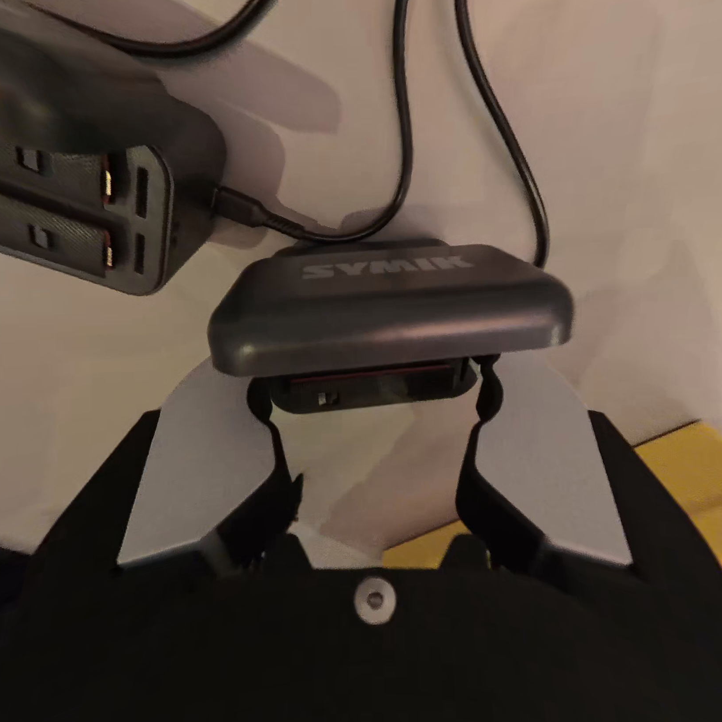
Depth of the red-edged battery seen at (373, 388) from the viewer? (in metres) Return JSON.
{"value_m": 0.119}
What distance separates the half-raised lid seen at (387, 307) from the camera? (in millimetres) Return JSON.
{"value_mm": 65}
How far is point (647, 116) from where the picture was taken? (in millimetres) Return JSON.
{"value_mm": 115}
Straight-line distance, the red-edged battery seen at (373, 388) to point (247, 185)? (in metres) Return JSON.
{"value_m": 0.091}
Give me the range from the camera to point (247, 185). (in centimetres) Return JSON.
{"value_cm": 13.5}
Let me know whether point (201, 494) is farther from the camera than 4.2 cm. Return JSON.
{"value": true}
